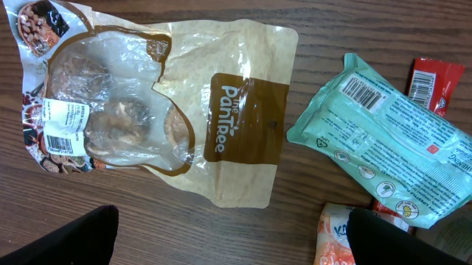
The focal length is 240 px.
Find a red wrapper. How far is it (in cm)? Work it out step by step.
Position in the image: (436, 73)
Opposite edges: (412, 73), (452, 91)
Span in pixels = sqrt((452 - 412)^2 + (91 - 73)^2) = 44 px
Real span ≈ 3.2 cm
Distance from the camera = focal length * real span / span in pixels = 240 * 3.2 / 44 = 17.5 cm
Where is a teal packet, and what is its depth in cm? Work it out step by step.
Position in the image: (397, 146)
Opposite edges: (364, 186), (421, 107)
Span in pixels = sqrt((421 - 364)^2 + (186 - 107)^2) = 97 px
Real span ≈ 6.6 cm
Distance from the camera = focal length * real span / span in pixels = 240 * 6.6 / 97 = 16.3 cm
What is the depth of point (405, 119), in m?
0.163
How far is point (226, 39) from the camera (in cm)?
18.4
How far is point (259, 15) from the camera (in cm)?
19.3
